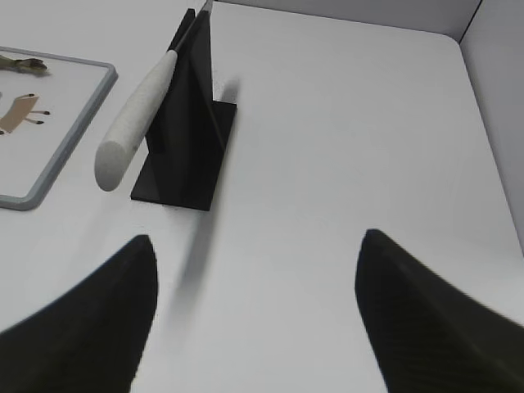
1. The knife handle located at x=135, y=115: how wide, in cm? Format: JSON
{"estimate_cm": 2.0}
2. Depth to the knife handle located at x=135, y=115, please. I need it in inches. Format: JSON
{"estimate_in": 10.1}
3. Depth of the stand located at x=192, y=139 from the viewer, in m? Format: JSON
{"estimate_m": 0.403}
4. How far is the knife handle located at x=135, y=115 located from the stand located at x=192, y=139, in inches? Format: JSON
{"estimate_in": 5.7}
